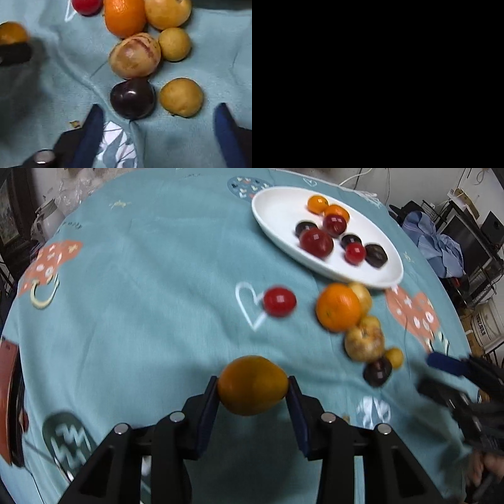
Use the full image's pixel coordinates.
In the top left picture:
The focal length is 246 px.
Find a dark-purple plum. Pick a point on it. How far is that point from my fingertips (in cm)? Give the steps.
Where the fingertips would meet: pixel (161, 115), depth: about 12.9 cm
Dark-purple plum: pixel (132, 98), depth: about 16.3 cm
Ahead = object depth - fingertip depth = 16.3 - 12.9 = 3.4 cm
Right of the fingertips: about -2.0 cm
Down from the fingertips: about -0.2 cm
Straight-line distance = sqrt(ahead^2 + right^2 + down^2) = sqrt(3.4^2 + (-2.0)^2 + (-0.2)^2) = 3.9 cm
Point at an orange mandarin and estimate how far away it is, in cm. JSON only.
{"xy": [124, 10], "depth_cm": 19.0}
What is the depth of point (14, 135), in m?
0.186
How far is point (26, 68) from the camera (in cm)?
22.5
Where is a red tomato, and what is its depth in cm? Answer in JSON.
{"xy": [86, 1], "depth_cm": 23.2}
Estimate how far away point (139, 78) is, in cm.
17.4
